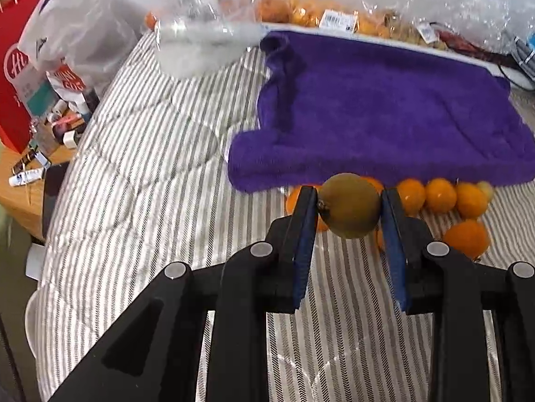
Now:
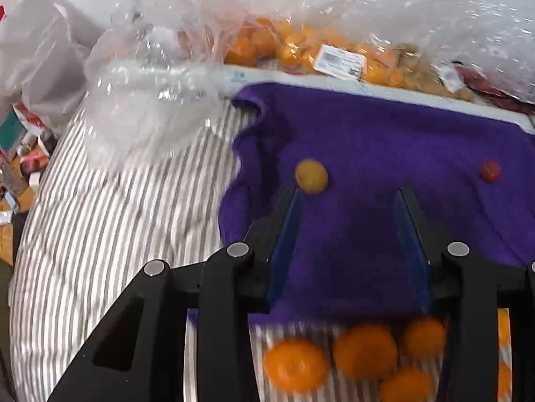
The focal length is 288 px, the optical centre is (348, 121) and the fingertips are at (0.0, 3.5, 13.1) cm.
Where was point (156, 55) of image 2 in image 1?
[198, 14]
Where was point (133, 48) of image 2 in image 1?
[178, 10]
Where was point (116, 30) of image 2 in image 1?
out of view
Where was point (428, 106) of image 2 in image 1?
[410, 50]
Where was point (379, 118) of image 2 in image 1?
[371, 56]
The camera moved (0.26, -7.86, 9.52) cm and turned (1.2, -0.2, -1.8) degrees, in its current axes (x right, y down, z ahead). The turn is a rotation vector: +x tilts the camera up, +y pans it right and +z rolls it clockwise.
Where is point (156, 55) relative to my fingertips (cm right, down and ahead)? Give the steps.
Same point in image 1: (198, 14)
Lens distortion: too large to triangulate
Estimated depth ≈ 21.2 cm
Right of the camera ≈ -17.2 cm
Down from the camera ≈ -5.9 cm
Offset = (right, down, depth) - fingertips = (-17.2, -5.9, 21.2) - (0.0, 3.5, 13.1) = (-17.2, -9.4, 8.1) cm
Would closing now pinch that exact spot? no
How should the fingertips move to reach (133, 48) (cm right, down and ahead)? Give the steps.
Same point in image 1: (178, 10)
Lens distortion: too large to triangulate
Estimated depth ≈ 20.0 cm
Right of the camera ≈ -19.3 cm
Down from the camera ≈ -6.5 cm
Offset = (right, down, depth) - fingertips = (-19.3, -6.5, 20.0) - (0.0, 3.5, 13.1) = (-19.3, -10.0, 6.9) cm
Would closing now pinch that exact spot? no
